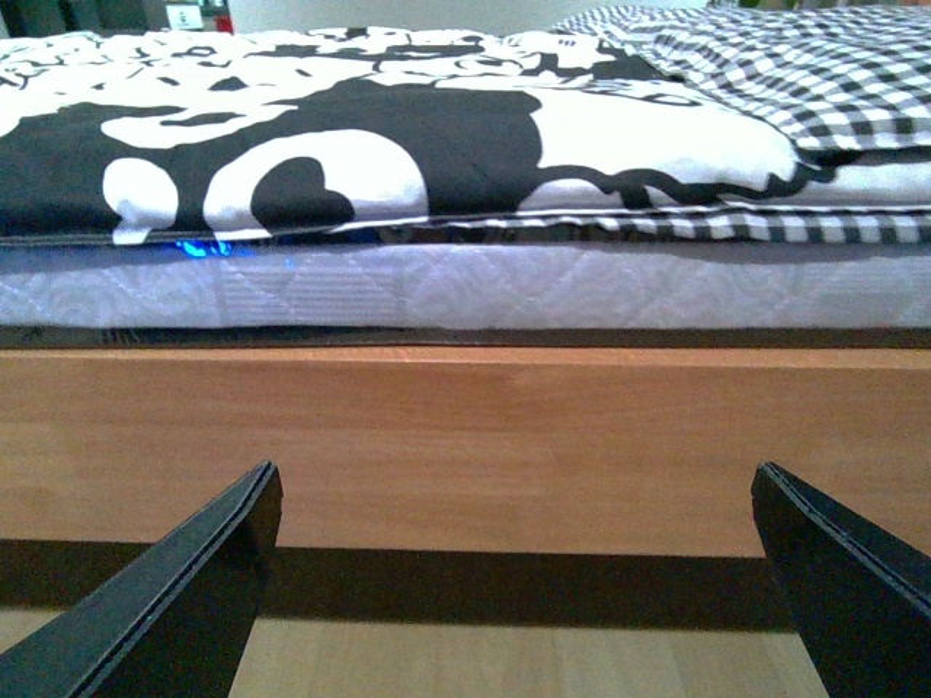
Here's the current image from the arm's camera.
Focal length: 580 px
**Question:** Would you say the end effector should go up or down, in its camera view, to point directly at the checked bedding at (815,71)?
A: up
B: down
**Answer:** A

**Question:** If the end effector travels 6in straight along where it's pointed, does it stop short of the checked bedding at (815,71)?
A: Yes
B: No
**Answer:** A

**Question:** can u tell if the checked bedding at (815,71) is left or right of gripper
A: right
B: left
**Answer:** A

